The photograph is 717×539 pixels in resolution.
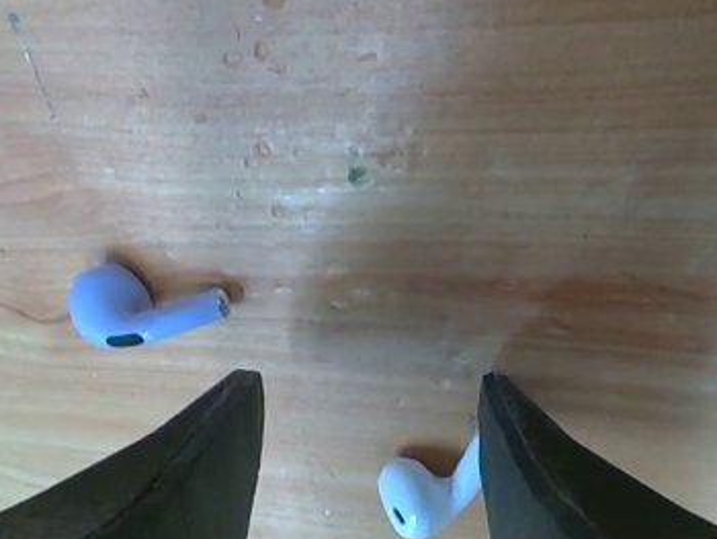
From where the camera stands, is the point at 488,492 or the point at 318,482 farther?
the point at 318,482

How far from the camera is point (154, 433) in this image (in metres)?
0.11

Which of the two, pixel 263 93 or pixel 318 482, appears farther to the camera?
pixel 318 482

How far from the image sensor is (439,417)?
0.16 meters

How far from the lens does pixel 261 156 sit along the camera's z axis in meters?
0.14

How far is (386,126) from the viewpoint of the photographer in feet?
0.42

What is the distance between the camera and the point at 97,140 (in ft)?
0.50

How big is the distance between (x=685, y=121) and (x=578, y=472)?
0.05 meters

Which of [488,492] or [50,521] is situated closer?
[50,521]

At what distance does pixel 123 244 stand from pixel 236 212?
2.9cm

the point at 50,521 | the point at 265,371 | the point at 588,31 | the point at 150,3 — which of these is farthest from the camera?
the point at 265,371

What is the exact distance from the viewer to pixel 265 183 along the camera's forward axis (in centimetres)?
14.3

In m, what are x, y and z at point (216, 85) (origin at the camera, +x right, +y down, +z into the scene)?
(-0.024, -0.031, 0.137)

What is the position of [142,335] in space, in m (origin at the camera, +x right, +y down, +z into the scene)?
(-0.041, 0.013, 0.155)

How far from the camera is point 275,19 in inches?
5.01

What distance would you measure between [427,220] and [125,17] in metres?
0.06

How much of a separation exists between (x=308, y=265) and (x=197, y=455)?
53 mm

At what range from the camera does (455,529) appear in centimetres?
17.1

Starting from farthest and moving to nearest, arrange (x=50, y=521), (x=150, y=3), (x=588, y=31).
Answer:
(x=150, y=3), (x=588, y=31), (x=50, y=521)

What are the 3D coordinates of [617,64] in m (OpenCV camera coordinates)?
(0.037, -0.029, 0.112)

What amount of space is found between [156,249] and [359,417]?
5.3 cm

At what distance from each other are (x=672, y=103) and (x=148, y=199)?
95 millimetres

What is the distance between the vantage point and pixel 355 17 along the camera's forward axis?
122mm
